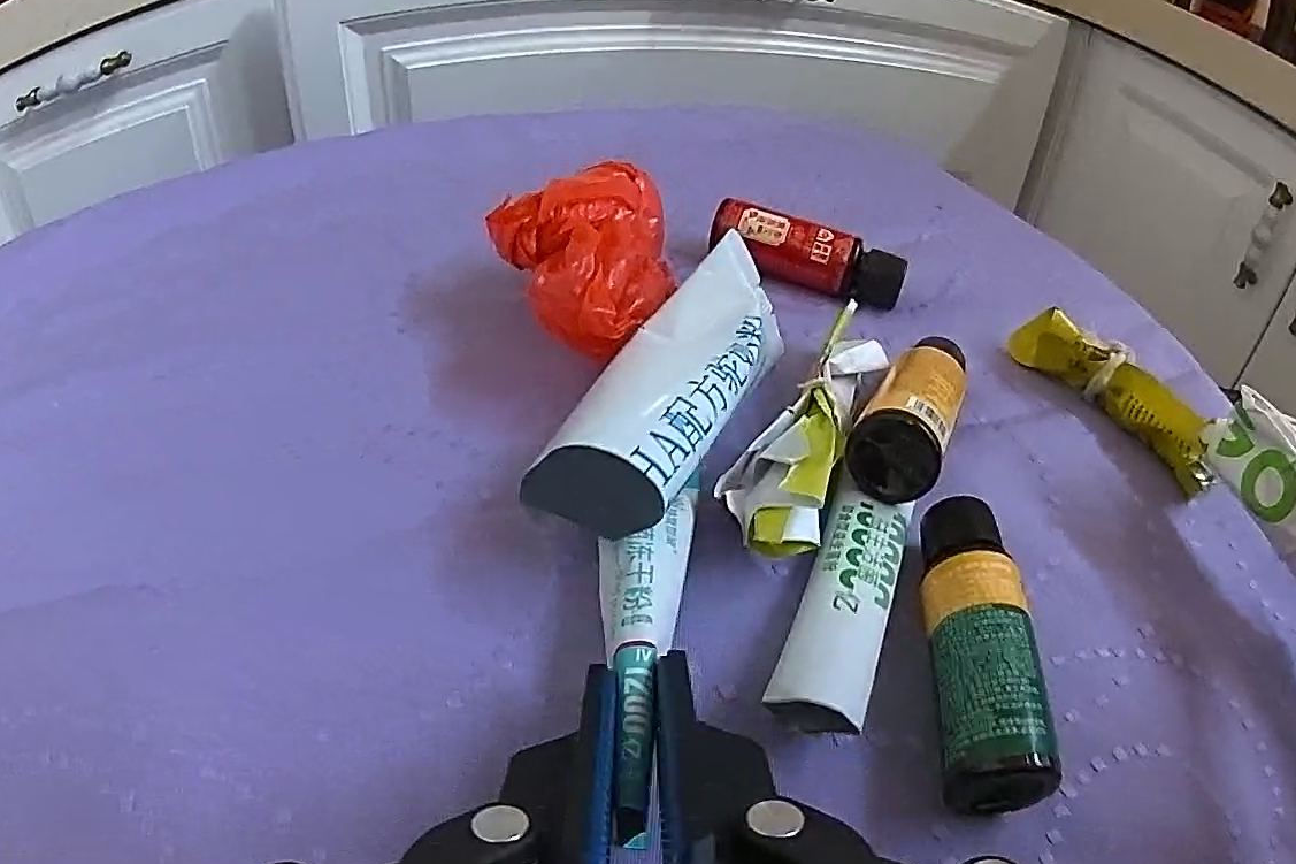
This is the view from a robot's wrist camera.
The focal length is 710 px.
After turning the image a quarter turn clockwise, would the twisted yellow wrapper near (1049, 341) sit below or above the fat white tube near (614, 466)? Format: JSON
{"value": "below"}
To centre the twisted yellow wrapper near (1049, 341), which direction would be counterproductive to pan, right or left? Format: JSON
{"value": "left"}
